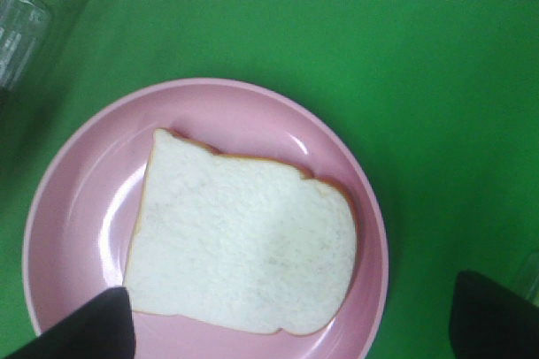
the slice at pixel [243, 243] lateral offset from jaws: 2.0 centimetres to the left
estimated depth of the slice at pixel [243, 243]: 25.3 centimetres
